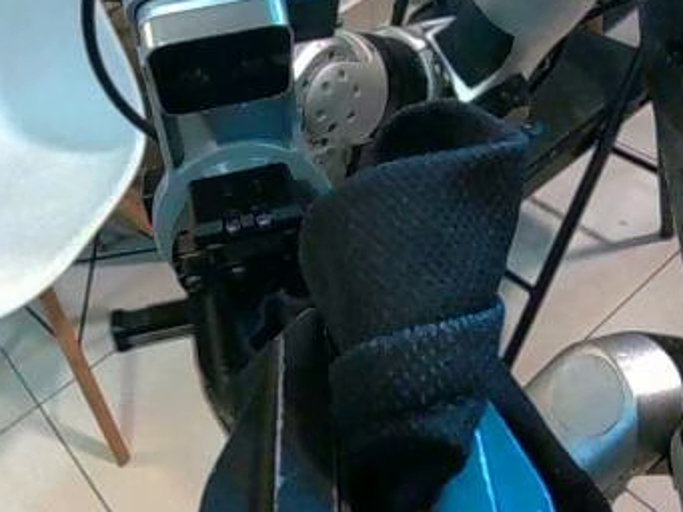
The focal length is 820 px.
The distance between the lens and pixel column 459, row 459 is 7.2 cm.
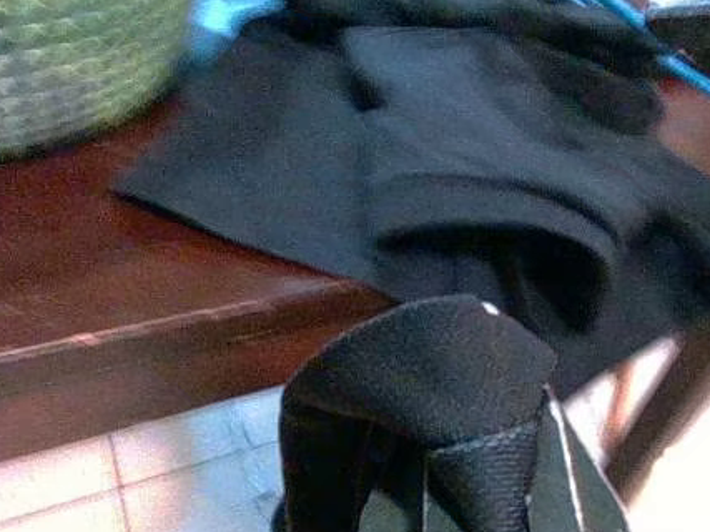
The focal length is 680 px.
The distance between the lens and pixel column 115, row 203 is 28.3 cm.
